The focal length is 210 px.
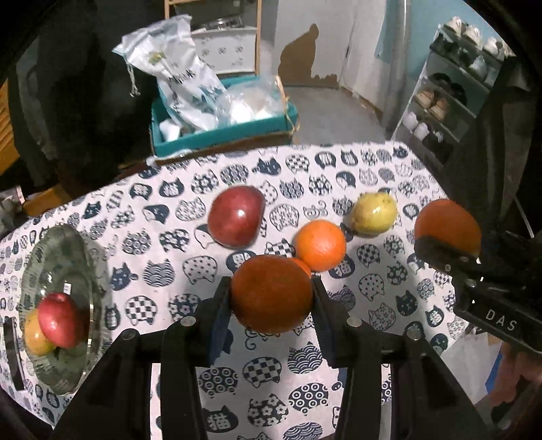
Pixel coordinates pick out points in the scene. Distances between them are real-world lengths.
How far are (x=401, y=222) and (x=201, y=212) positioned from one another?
0.319m

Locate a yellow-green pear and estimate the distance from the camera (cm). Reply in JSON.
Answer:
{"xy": [373, 213], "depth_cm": 24.4}

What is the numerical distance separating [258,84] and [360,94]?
145.9 centimetres

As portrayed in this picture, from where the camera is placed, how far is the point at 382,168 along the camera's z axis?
352 mm

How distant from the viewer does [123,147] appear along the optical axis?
0.521 m

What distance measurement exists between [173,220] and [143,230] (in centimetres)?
4.5

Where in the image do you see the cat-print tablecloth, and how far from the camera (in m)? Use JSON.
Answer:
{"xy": [163, 264], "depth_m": 0.222}

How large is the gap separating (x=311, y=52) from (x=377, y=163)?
1.444 metres

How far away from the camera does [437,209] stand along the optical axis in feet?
0.383

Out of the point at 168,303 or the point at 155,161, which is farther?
the point at 155,161

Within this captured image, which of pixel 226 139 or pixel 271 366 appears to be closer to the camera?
pixel 271 366

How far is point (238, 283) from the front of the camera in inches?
3.88

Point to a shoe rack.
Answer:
(451, 98)

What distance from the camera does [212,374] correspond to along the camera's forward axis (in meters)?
0.172

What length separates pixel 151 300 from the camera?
0.194 meters

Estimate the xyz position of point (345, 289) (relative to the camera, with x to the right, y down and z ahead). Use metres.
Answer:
(0.095, 0.076, 0.241)

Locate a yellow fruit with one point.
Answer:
[36,335]

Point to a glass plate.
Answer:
[64, 257]

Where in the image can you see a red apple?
[58,320]

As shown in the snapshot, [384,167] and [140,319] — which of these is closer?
[140,319]

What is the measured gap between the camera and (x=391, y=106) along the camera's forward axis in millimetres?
1040

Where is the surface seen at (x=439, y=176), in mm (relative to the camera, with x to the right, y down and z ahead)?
(912, -281, 815)

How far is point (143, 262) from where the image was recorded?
21.5 cm
